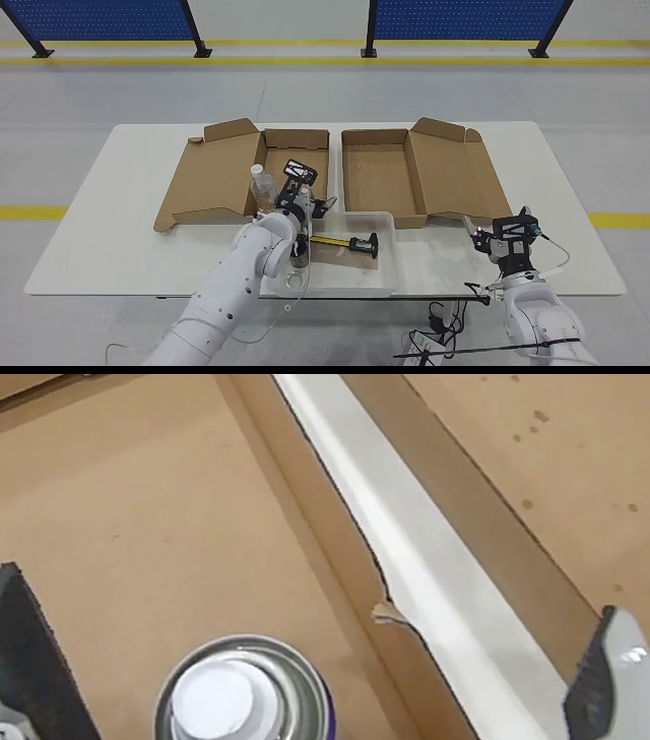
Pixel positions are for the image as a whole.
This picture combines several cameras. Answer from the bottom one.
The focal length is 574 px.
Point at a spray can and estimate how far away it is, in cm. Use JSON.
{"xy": [245, 728], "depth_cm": 11.5}
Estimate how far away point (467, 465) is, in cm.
20.1
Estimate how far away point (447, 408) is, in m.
0.287
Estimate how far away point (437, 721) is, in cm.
19.0
